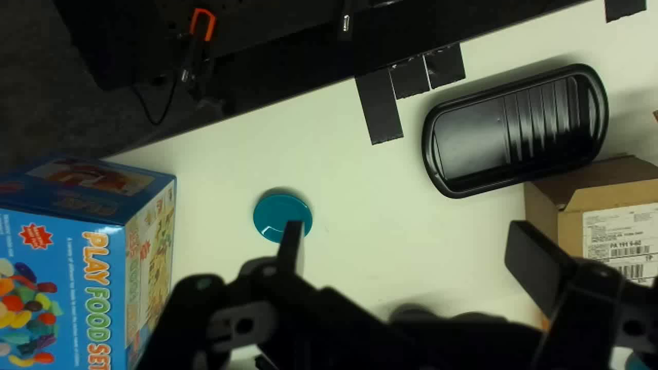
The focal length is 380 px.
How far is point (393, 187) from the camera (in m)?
0.613
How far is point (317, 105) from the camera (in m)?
0.567
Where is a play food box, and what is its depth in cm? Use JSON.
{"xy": [88, 208], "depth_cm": 50.0}
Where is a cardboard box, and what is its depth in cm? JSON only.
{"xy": [590, 204], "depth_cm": 47.9}
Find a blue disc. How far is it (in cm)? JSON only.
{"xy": [281, 208], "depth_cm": 62.3}
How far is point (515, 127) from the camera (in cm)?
55.4
